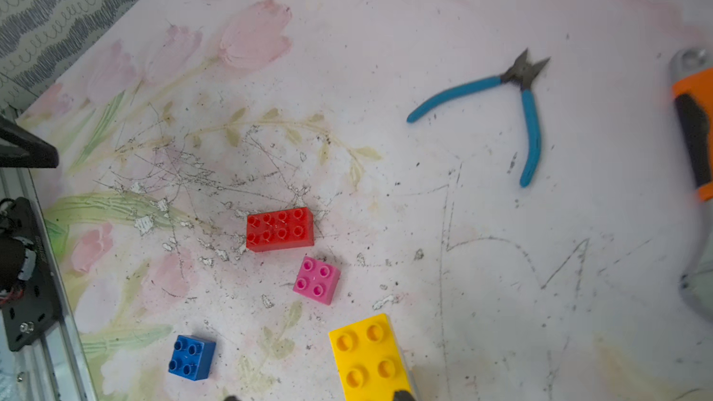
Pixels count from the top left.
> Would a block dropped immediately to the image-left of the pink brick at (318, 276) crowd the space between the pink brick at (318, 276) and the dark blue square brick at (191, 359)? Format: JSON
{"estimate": "yes"}
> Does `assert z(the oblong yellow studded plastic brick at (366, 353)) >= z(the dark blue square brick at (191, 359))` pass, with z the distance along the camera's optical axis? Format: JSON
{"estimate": "no"}
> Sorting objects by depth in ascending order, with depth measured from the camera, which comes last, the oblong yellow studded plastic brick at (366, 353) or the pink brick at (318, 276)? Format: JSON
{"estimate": "the pink brick"}
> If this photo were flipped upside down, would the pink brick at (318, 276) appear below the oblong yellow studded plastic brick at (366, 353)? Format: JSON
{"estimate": "yes"}
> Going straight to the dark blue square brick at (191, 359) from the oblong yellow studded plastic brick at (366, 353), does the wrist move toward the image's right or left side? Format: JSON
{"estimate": "left"}
